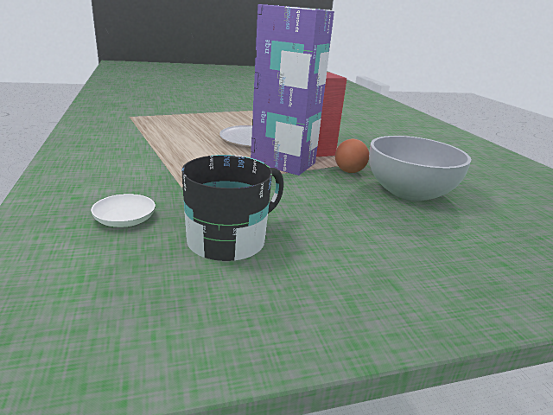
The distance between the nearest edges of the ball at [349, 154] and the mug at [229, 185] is 195 millimetres.
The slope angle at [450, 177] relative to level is 84°.
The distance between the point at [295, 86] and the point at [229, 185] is 211 millimetres.
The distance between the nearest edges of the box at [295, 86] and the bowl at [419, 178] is 97 millimetres.
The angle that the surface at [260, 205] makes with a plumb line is 2°.
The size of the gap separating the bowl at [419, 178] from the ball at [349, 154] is 14 millimetres.
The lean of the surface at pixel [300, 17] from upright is 0°.
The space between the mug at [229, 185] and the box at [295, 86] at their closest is 156 millimetres.
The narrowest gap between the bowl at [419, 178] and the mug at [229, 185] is 163 millimetres.
